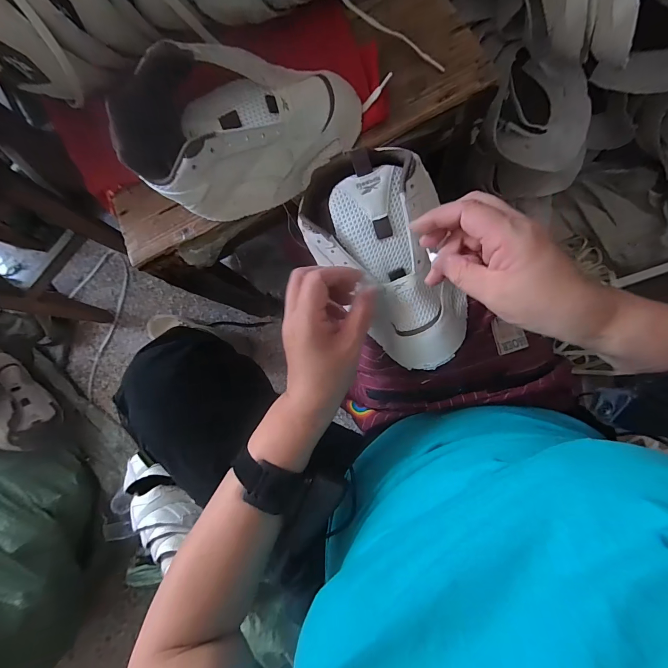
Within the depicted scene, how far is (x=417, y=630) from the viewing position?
17.7cm

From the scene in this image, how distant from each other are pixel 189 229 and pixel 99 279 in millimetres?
696

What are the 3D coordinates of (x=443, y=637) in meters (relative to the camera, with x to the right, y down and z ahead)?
(0.053, 0.146, 0.170)

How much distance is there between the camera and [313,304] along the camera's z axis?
291mm

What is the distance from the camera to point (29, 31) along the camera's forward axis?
30.8 cm

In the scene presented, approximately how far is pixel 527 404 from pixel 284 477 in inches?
9.59

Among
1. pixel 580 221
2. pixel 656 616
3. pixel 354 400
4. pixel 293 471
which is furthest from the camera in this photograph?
pixel 580 221

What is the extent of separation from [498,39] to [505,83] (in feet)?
0.158

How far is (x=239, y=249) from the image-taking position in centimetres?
56.7

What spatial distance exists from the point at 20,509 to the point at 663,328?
104.1 centimetres

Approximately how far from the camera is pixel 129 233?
0.389m

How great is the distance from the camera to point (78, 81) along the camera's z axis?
0.350 m

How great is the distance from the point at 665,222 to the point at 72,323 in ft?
4.312

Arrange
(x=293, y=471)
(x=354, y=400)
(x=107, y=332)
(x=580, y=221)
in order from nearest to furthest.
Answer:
(x=293, y=471), (x=354, y=400), (x=580, y=221), (x=107, y=332)

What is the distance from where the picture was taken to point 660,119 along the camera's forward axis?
1.878 ft

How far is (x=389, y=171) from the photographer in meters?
0.322

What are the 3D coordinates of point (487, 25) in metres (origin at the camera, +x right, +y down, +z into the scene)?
(0.185, -0.374, 0.426)

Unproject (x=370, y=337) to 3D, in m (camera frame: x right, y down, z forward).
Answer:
(0.040, 0.004, 0.386)

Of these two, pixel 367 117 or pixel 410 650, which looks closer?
pixel 410 650

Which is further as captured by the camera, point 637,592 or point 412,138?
point 412,138

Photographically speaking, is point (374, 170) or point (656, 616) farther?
point (374, 170)

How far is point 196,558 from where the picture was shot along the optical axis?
0.927 feet

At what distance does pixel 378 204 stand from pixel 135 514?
2.526 ft
